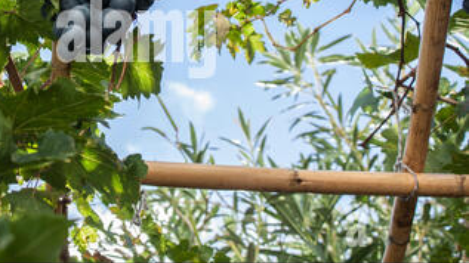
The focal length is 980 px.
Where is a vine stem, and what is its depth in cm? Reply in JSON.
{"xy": [311, 33], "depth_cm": 177.4}
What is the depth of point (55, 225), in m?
0.69
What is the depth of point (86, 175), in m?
1.15
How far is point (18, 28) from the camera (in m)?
1.25
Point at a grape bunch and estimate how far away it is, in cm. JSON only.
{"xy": [98, 3], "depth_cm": 116.2}
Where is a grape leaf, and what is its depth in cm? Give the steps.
Position in the image: (52, 108)
Opposite edges: (3, 111), (107, 104)
Apparent size = √((107 − 3)² + (111 − 104)²) = 104 px
True size ≈ 10.7 cm
Distance = focal length × true size / apparent size = 980 × 10.7 / 104 = 100.8 cm
